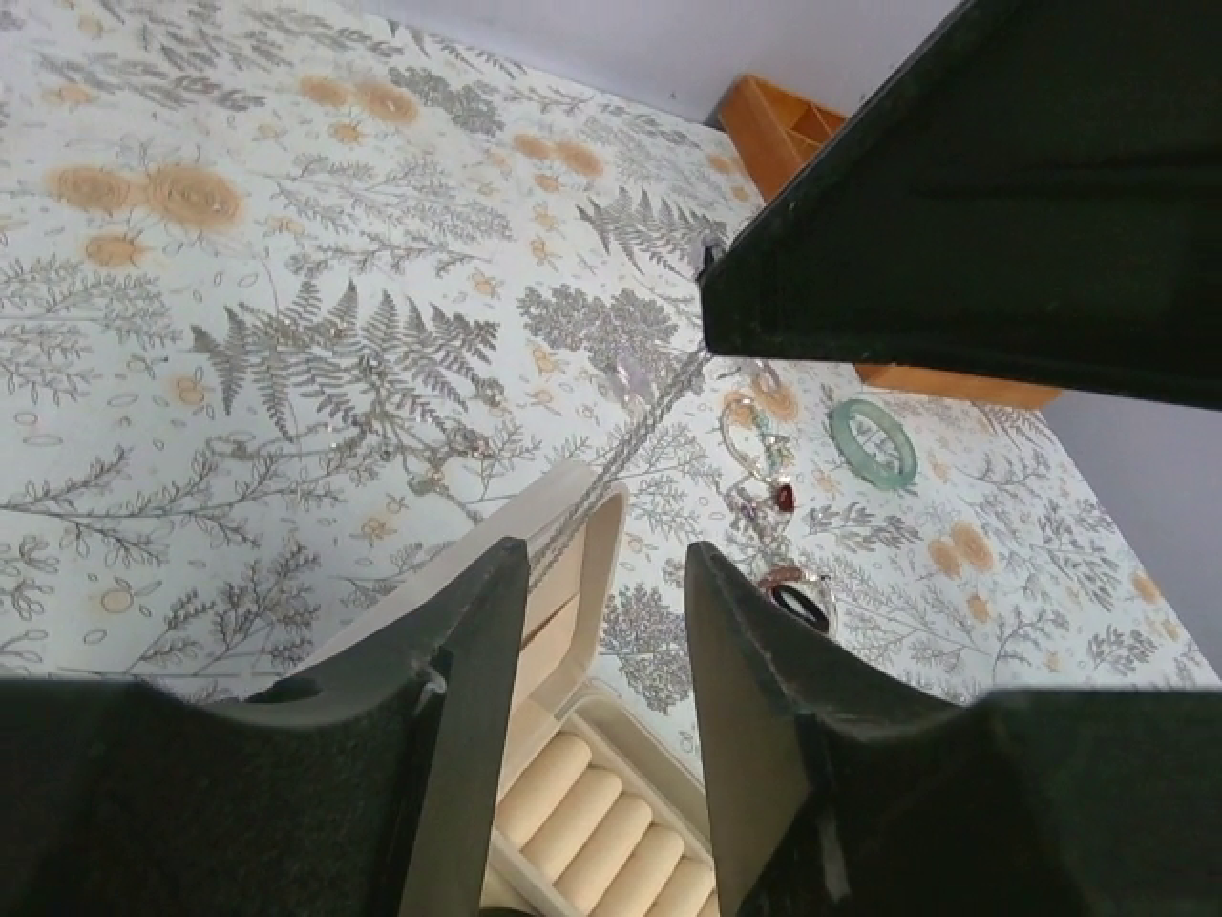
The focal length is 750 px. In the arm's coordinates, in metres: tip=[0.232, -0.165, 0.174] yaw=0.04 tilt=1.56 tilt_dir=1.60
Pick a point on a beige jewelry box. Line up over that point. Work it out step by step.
Beige jewelry box: at (583, 765)
Where the gripper would land: (596, 561)
Error right in the image ≈ 0.068 m
Error up in the image ≈ 0.010 m (as if seen from straight overhead; perspective puts the point's pixel below the landing spot)
Image right, in the arm's axes = (cos(yaw), sin(yaw)) = (cos(0.04), sin(0.04)) = (0.999, 0.040)
Image up, in the arm's axes = (-sin(yaw), cos(yaw)) = (-0.040, 0.999)
Move = error right × image right + error up × image up = 0.068 × (0.999, 0.040) + 0.010 × (-0.040, 0.999) = (0.068, 0.013) m
Target = tip + move = (0.232, -0.165) + (0.068, 0.013) = (0.300, -0.152) m
Distance to move = √(0.068² + 0.013²) = 0.069 m
Already lined up (within 0.02 m)? 0.069 ≥ 0.02, so no
